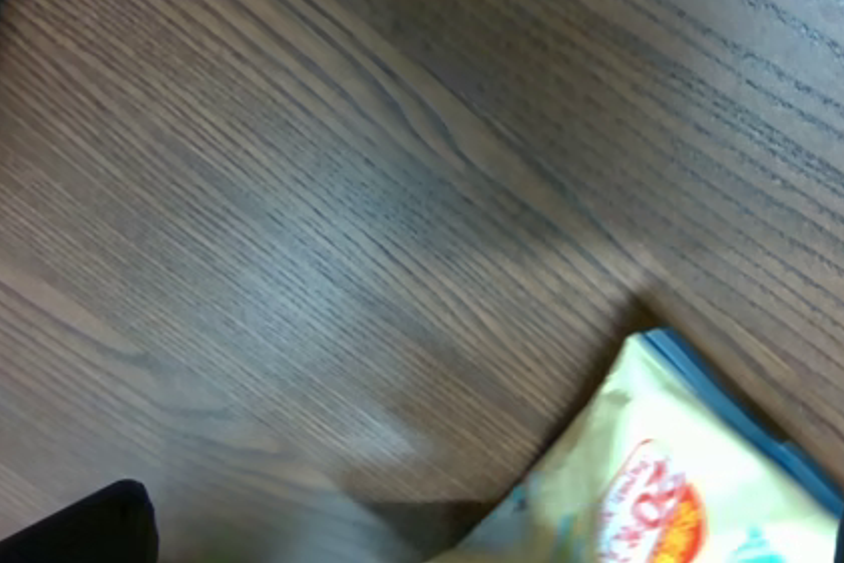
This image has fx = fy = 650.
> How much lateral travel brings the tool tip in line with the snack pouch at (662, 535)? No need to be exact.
right: 61 millimeters
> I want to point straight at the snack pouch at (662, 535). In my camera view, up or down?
down
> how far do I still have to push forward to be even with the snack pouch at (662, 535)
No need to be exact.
roughly 88 millimeters
